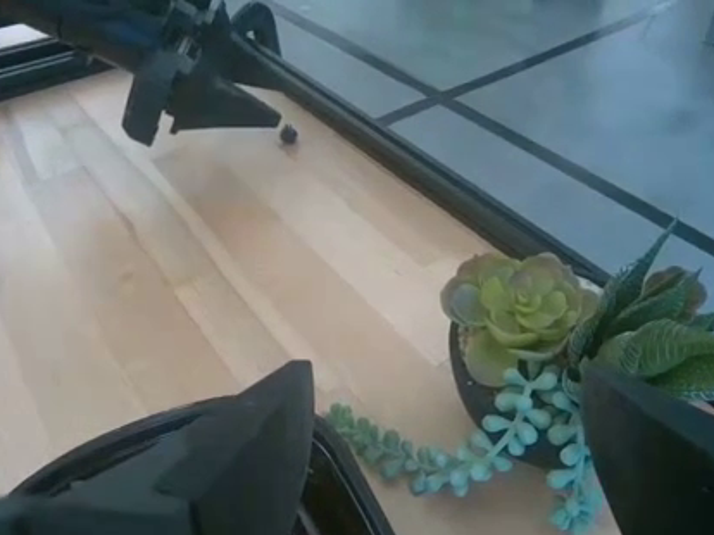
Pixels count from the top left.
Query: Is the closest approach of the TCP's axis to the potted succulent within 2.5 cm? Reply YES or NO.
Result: NO
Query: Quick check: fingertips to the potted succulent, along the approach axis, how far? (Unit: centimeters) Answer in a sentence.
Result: I'd say 12.5 cm.
